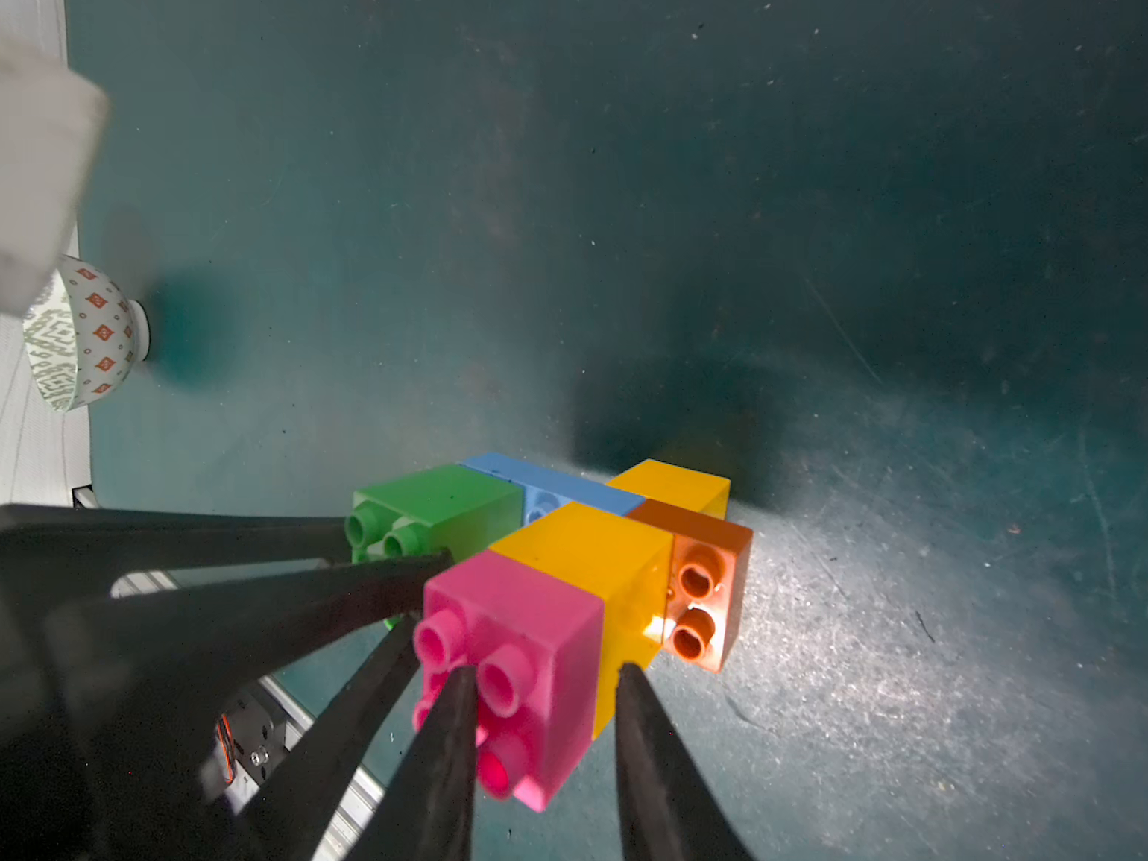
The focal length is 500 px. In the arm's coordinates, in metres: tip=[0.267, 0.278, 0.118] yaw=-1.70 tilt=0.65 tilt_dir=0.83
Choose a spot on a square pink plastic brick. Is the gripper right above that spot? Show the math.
Square pink plastic brick: at (526, 593)
Where the gripper would land: (536, 699)
Error right in the image ≈ -0.004 m
Error up in the image ≈ 0.017 m
Image right, in the arm's axes = (cos(yaw), sin(yaw)) = (cos(-1.70), sin(-1.70)) = (-0.129, -0.992)
Image up, in the arm's axes = (-sin(yaw), cos(yaw)) = (0.992, -0.129)
Move = error right · image right + error up · image up = -0.004 · (-0.129, -0.992) + 0.017 · (0.992, -0.129) = (0.017, 0.002) m
Target = tip + move = (0.267, 0.278) + (0.017, 0.002) = (0.284, 0.280) m
Distance to move = √(0.017² + 0.002²) = 0.017 m
Lined up (within 0.02 m)? 0.017 < 0.02, so yes
